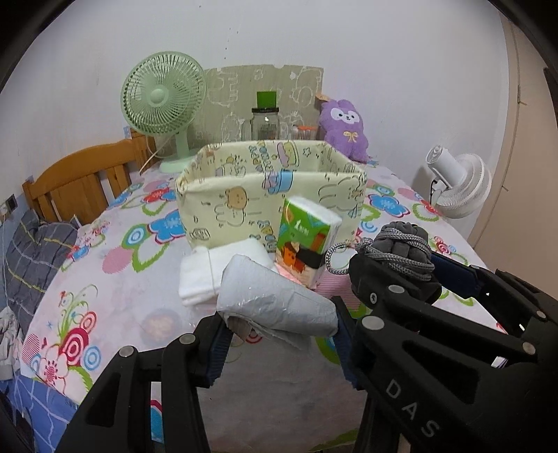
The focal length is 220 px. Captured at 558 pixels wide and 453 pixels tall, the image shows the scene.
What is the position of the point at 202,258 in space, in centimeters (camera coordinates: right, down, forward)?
(-7.6, 1.4, 19.6)

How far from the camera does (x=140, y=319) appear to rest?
0.575ft

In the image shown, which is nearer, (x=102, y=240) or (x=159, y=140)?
(x=102, y=240)

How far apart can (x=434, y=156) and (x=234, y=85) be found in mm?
711

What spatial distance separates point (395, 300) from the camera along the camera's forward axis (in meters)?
0.071

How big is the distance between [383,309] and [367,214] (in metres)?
0.282

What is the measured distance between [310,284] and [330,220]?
0.069 meters

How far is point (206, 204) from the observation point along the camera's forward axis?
19.6cm

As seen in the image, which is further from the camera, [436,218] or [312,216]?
[436,218]

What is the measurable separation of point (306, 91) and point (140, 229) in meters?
0.609

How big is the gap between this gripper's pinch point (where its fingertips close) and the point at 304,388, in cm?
7.8

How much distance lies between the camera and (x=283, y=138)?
64.6 cm

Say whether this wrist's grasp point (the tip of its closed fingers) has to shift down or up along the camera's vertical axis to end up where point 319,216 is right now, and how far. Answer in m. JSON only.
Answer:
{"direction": "up", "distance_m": 0.056}

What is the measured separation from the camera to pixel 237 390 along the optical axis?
134mm

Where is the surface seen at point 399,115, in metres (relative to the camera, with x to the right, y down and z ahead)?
(0.434, -0.474, 0.597)

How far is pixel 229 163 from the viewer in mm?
315

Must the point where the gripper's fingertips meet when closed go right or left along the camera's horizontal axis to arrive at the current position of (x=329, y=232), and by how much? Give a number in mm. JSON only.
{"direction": "right", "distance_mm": 39}

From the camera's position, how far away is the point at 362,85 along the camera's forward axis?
0.534m

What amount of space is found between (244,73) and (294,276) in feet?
2.082

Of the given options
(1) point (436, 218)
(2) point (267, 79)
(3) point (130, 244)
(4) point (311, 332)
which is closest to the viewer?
(4) point (311, 332)

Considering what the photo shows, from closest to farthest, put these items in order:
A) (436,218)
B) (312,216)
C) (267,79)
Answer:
1. (312,216)
2. (436,218)
3. (267,79)

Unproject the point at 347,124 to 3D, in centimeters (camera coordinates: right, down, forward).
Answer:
(18.9, -34.0, 52.1)

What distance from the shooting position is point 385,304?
7.5cm

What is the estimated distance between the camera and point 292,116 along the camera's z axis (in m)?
0.602

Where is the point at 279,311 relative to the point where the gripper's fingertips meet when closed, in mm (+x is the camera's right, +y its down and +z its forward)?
(0, -5, -40)

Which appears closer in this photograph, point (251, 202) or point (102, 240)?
point (251, 202)

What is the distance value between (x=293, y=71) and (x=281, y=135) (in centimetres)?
22.6
